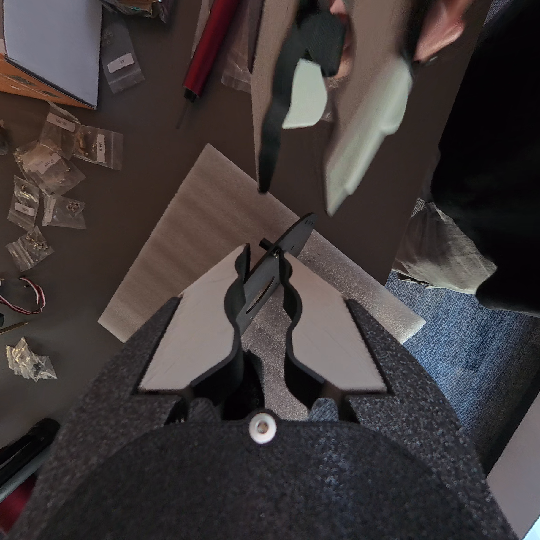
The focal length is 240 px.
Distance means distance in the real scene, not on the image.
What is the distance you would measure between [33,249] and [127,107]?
0.234 metres

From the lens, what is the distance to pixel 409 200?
24.7 cm

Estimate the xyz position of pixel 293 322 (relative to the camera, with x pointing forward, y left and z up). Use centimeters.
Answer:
(8.5, -0.8, -1.9)

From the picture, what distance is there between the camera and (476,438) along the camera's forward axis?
4.619 ft

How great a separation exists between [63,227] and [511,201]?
1.818ft

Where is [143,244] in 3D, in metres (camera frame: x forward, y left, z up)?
(0.299, 0.160, 0.032)

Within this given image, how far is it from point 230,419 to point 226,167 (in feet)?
0.900

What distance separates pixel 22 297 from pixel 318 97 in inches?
18.24

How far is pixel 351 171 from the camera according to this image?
0.385 ft

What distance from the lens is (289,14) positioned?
0.116m

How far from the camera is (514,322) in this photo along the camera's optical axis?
125.4 centimetres

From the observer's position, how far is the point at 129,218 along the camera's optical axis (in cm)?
29.5

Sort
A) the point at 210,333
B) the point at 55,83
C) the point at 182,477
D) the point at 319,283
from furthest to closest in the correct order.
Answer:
the point at 55,83
the point at 319,283
the point at 210,333
the point at 182,477

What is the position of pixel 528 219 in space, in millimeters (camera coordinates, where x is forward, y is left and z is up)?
(278, -293, 57)

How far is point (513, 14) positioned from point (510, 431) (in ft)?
6.354

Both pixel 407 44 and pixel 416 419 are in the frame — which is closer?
pixel 416 419

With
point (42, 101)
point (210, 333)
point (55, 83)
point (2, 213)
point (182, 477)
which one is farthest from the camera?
point (2, 213)

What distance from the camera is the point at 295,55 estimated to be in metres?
0.129

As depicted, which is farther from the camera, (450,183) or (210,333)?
(450,183)

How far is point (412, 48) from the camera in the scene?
0.294 feet

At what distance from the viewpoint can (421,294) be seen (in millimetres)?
1296

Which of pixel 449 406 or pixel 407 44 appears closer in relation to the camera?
pixel 449 406

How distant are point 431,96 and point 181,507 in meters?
0.321
